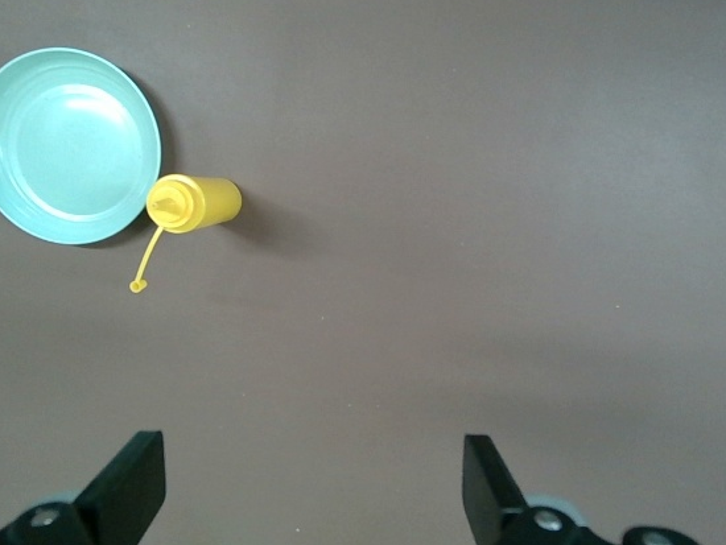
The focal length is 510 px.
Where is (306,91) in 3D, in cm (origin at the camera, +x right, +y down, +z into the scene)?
(-5.9, -18.8, 52.5)

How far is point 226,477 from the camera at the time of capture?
23.68 inches

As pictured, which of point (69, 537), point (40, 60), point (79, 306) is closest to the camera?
point (69, 537)

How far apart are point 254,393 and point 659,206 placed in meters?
0.487

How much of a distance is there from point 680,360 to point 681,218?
0.159 metres

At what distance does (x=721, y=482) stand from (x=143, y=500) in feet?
2.239

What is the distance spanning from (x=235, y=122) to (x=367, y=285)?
224 millimetres

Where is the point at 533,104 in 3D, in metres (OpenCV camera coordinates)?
(0.177, -0.173, 0.526)

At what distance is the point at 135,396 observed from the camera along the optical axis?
585 mm

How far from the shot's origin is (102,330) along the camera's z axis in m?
0.572

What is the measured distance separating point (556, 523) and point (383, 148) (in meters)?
0.467

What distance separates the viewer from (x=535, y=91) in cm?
52.3

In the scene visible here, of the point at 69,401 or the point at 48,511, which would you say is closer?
the point at 48,511

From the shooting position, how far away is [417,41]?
51.6 centimetres

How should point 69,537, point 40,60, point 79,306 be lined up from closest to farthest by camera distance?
point 69,537, point 40,60, point 79,306

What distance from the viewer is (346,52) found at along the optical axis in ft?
1.699

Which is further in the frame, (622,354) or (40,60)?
(622,354)

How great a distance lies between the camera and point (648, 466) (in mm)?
594

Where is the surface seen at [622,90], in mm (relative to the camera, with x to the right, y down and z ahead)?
(267, -188, 523)

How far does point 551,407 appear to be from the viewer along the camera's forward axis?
0.583 m

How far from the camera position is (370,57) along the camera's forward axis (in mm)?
518

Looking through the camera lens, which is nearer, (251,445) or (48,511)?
(48,511)
